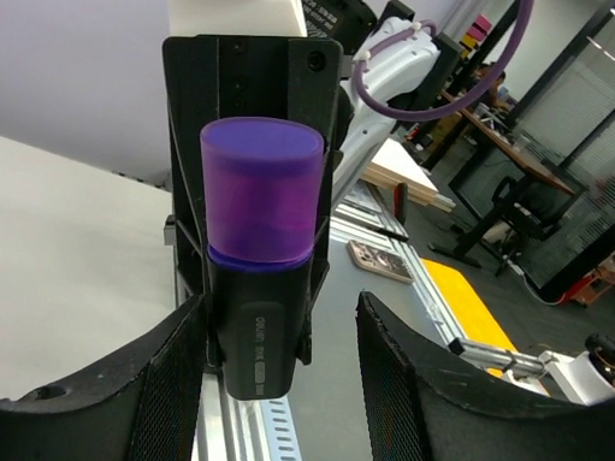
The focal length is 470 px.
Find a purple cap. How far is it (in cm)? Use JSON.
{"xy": [262, 164], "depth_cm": 9.5}
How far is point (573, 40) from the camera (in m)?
4.315
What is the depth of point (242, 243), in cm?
10.8
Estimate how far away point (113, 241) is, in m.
0.601
